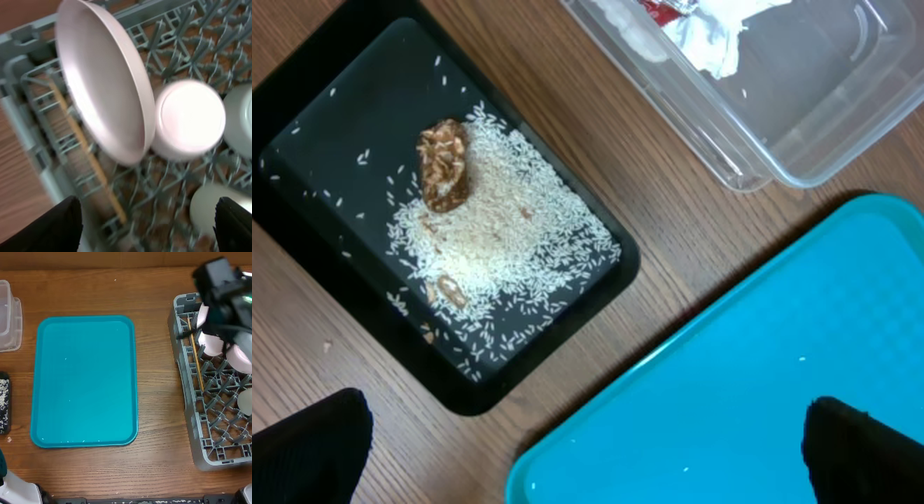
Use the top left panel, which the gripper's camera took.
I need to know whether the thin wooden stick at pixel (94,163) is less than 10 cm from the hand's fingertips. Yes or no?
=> No.
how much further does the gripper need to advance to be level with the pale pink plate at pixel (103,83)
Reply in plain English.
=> Along the gripper's pointing direction, the pale pink plate at pixel (103,83) lies ahead of the fingertips by 19.9 cm.
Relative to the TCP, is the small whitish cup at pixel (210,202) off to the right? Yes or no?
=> Yes.
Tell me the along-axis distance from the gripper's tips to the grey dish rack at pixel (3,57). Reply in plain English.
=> Measured along the approach axis, the fingertips are short of the grey dish rack at pixel (3,57) by 22.4 cm.
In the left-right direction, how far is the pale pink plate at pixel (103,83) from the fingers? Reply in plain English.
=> The left-right offset of the pale pink plate at pixel (103,83) with respect to the end effector is 5.4 cm to the left.
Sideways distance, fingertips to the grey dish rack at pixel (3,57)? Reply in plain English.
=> The left/right gap between the gripper fingers and the grey dish rack at pixel (3,57) measures 18.5 cm to the left.
